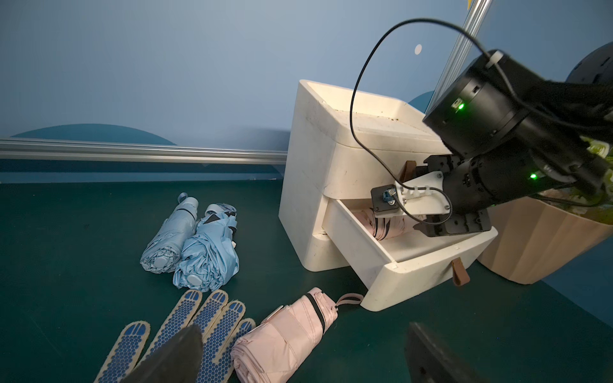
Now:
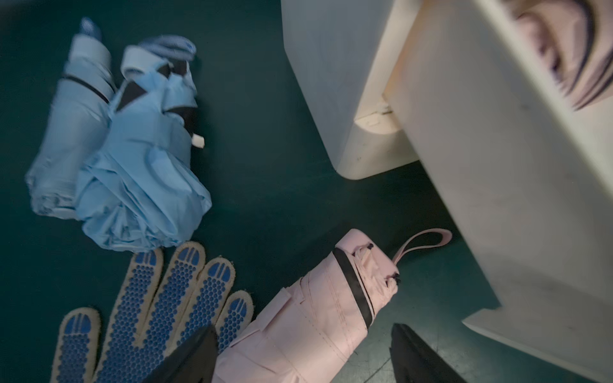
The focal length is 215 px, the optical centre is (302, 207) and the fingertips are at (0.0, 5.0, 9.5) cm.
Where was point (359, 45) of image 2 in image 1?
[312, 210]
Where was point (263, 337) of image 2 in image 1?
[269, 323]
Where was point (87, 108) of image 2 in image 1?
[189, 220]
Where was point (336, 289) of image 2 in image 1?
[306, 306]
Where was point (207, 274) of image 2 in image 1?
[228, 307]
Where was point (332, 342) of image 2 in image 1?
[306, 331]
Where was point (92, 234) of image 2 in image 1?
[185, 266]
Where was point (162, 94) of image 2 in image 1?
[227, 220]
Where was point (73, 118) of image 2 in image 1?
[183, 222]
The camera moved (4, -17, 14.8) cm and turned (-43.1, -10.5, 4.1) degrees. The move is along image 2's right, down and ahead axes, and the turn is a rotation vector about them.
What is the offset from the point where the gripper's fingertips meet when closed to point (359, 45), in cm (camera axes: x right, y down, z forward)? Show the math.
Match in image 1: (312, 210)
Lens distortion: small, but non-square pixels can throw off triangulation
Depth by eye: about 10.7 cm
Right of the camera: about 2.8 cm
Down from the camera: about -7.6 cm
From the fingertips = (right, down, depth) - fingertips = (2.8, -7.6, 10.7) - (0.0, 5.0, 9.5) = (2.8, -12.6, 1.2) cm
Between the fingers? no
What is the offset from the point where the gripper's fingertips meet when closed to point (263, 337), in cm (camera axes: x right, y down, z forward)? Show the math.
Match in image 1: (269, 323)
Lens distortion: small
Corrected for the turn = (269, 323) rotated by (43.1, 10.5, -4.1) degrees = (314, 150)
Parallax in y = 150 - 337 = -187 px
Pixels from centre = 150 - 207 = -57 px
Depth = (focal length * move down - pixels from centre * move ahead) / parallax = (215 * (-17) - (-57) * 14.8) / (-187) = (-3655 - (-843.6)) / (-187) = -2811.4 / (-187) = 15.0 cm
Right of the camera: about -2.7 cm
Down from the camera: about 8.4 cm
From the fingertips = (right, down, depth) - fingertips = (-2.7, 8.4, 15.0) - (0.0, 5.0, 9.5) = (-2.7, 3.4, 5.5) cm
Between the fingers? no
